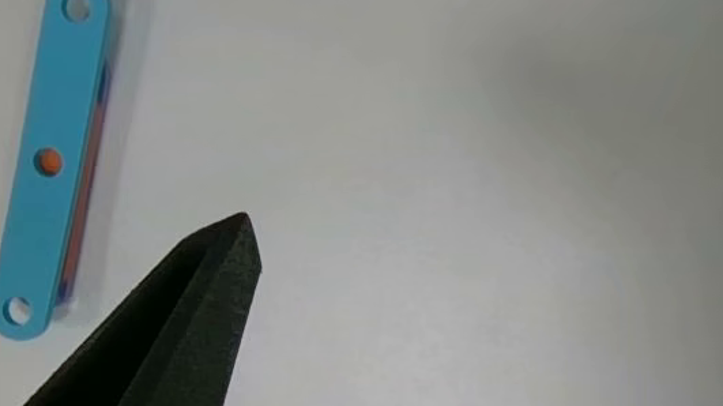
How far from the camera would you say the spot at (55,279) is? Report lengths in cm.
31.2 cm
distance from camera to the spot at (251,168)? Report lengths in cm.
30.9 cm
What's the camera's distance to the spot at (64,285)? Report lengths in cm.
32.4 cm
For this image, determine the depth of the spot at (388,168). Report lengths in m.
0.300 m
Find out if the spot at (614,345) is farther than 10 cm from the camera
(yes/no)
yes
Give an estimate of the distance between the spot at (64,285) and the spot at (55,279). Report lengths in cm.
1.2 cm
